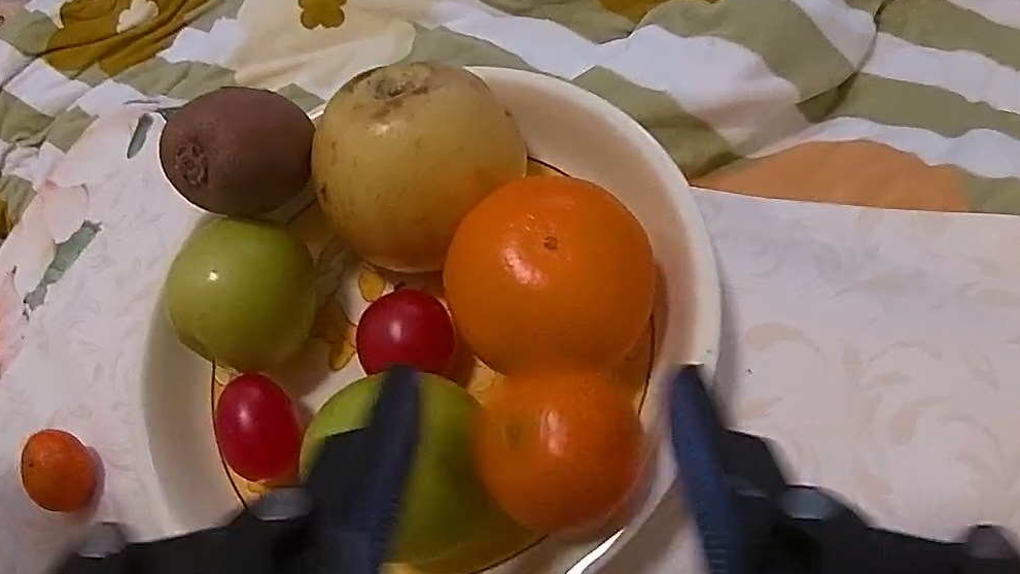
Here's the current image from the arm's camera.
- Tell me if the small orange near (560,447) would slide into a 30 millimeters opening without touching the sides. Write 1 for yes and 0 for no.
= 0
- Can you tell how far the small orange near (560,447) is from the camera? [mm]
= 135
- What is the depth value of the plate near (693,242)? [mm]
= 172
